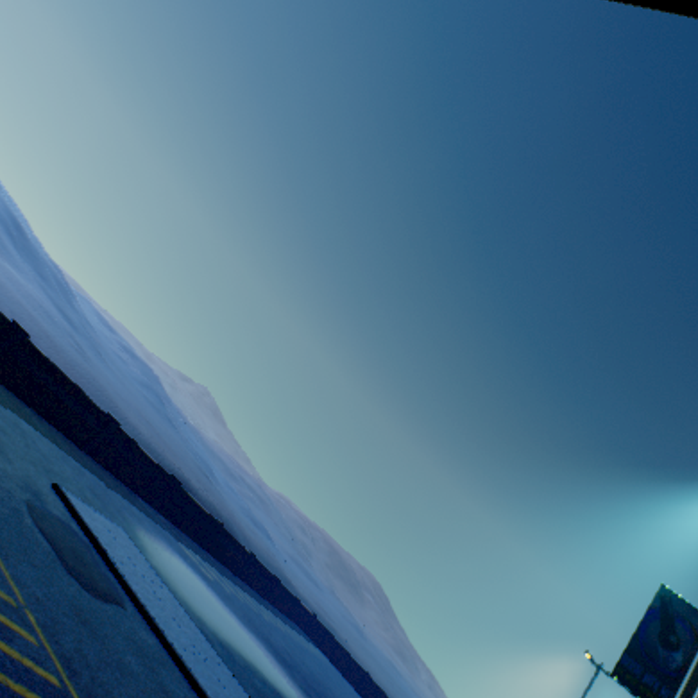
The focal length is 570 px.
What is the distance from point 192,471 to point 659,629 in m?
46.7

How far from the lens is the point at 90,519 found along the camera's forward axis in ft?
44.7

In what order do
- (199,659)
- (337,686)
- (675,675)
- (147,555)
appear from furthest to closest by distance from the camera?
(337,686) → (147,555) → (199,659) → (675,675)

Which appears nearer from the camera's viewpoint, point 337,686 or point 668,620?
point 668,620

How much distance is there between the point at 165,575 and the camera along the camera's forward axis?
17.0 metres

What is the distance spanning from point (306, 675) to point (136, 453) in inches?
499

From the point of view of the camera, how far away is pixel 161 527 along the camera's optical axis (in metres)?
24.8

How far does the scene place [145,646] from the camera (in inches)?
409

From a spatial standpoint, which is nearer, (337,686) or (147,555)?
(147,555)

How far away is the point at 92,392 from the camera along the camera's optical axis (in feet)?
117

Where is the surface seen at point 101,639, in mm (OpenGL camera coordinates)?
(-3513, -4063, -8828)

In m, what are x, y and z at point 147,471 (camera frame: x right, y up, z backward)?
(-8.67, -5.11, -25.90)

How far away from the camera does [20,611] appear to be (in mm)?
7280

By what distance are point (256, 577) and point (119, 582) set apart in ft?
96.0

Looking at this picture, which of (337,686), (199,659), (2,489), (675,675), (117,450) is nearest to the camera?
(2,489)

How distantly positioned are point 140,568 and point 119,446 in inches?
418

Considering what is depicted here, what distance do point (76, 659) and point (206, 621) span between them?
10024 millimetres

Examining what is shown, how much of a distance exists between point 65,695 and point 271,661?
54.1 ft

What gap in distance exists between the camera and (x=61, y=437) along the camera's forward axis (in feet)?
67.4

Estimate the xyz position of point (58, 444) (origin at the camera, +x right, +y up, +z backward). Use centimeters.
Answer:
(-908, -285, -1875)

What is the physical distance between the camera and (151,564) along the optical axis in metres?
16.5

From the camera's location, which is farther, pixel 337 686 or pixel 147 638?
pixel 337 686

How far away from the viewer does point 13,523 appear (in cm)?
944
